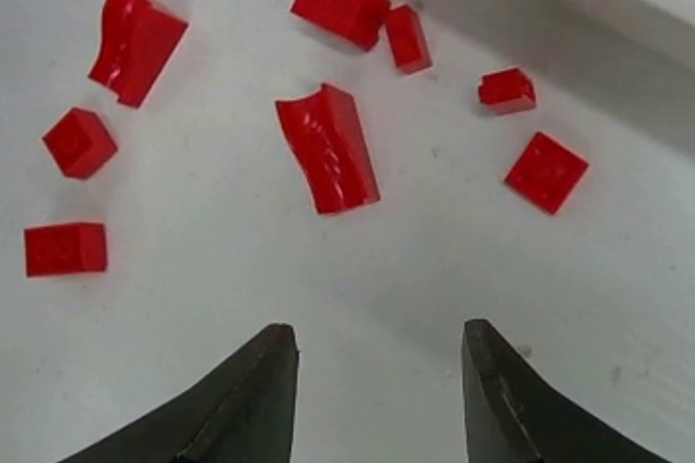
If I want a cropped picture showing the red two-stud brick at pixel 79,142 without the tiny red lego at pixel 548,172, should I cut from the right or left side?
right
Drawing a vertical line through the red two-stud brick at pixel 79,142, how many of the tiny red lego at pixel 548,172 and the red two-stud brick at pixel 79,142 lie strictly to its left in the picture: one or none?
none
